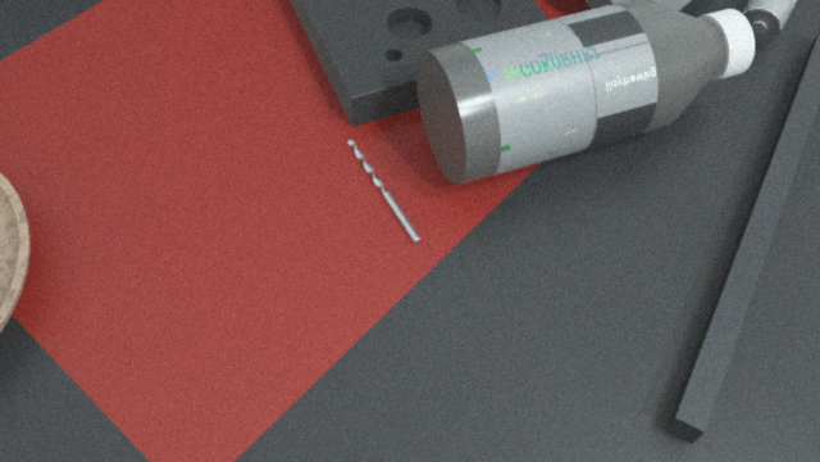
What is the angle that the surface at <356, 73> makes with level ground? 0 deg.
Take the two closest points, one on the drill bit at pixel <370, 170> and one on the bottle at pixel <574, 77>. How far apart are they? 25 millimetres.
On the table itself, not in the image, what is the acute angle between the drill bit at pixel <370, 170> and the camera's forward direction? 30 deg.
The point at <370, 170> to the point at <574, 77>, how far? 97 millimetres.
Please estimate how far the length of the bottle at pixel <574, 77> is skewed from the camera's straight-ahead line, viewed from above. 69 deg.
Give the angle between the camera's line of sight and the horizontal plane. 56 deg.
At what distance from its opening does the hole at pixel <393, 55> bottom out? 6 millimetres.
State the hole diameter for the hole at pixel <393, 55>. 8 millimetres.
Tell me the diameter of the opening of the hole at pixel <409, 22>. 22 millimetres.
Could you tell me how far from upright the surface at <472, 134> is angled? 32 deg.
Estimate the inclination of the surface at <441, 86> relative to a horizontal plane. 90 deg.
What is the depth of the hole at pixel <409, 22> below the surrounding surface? 9 millimetres.
